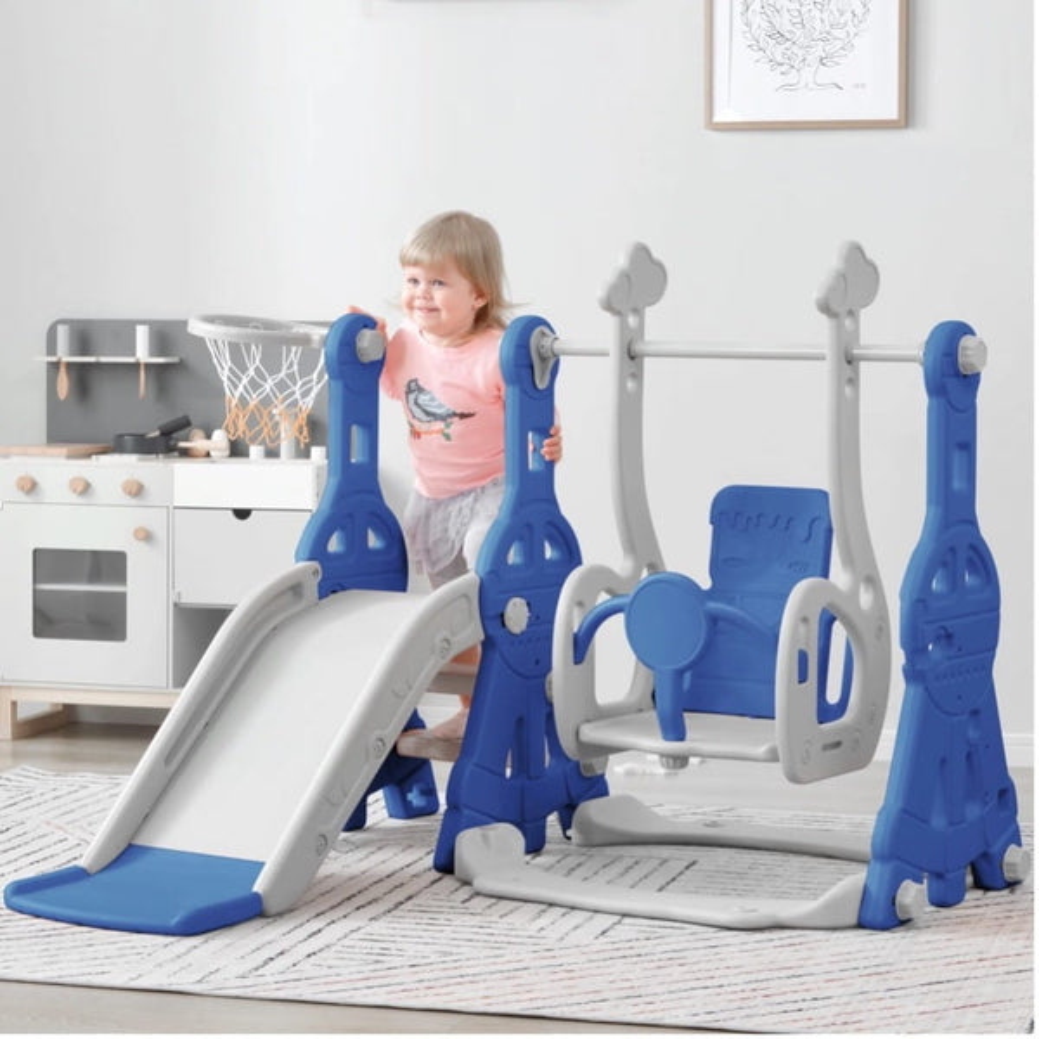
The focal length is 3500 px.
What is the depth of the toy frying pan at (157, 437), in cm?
782.7
